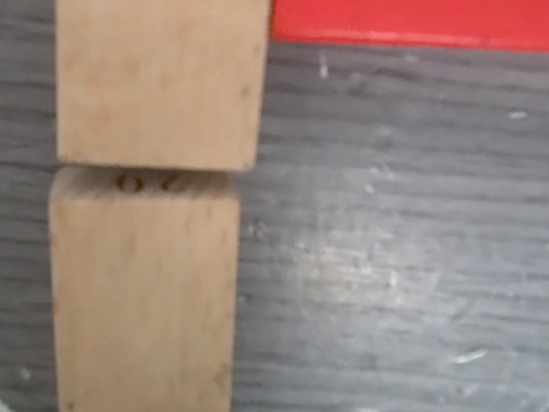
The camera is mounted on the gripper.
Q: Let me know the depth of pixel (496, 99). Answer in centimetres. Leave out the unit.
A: 9.0
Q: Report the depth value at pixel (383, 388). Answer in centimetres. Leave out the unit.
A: 10.3
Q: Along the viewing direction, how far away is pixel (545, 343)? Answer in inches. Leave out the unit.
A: 4.2
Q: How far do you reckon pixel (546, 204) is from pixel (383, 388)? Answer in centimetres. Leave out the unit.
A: 3.7
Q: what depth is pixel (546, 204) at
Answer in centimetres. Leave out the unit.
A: 9.8
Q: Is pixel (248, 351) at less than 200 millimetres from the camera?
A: yes
